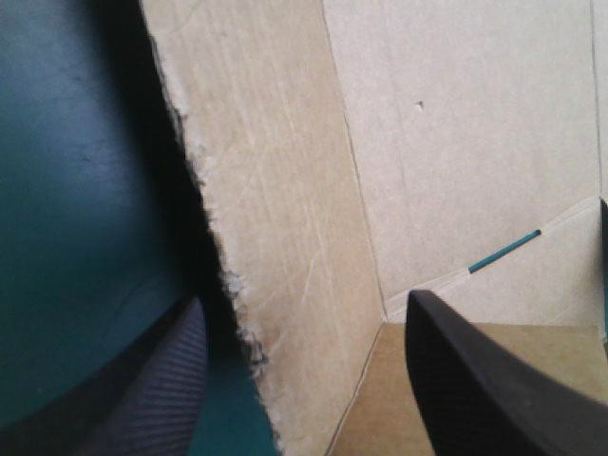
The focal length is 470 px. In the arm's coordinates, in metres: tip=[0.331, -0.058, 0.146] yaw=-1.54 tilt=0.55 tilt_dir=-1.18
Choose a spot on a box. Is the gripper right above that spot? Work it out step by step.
Box: pixel (376, 144)
Where the gripper would land: (220, 266)
Offset right in the picture ~ 0.072 m
Offset up in the picture ~ 0.042 m
Picture right, in the arm's axes = (cos(yaw), sin(yaw)) = (cos(-1.54), sin(-1.54)) = (0.031, -1.000)
Picture up, in the arm's axes = (-sin(yaw), cos(yaw)) = (1.000, 0.031)
Move = offset right * picture right + offset up * picture up = 0.072 * (0.031, -1.000) + 0.042 * (1.000, 0.031) = (0.044, -0.071) m
New position = tip + move = (0.331, -0.058) + (0.044, -0.071) = (0.375, -0.129) m
Distance to move = sqrt(0.044**2 + (-0.071)**2) = 0.084 m
Lined up (within 0.02 m)? 0.084 >= 0.02, so no
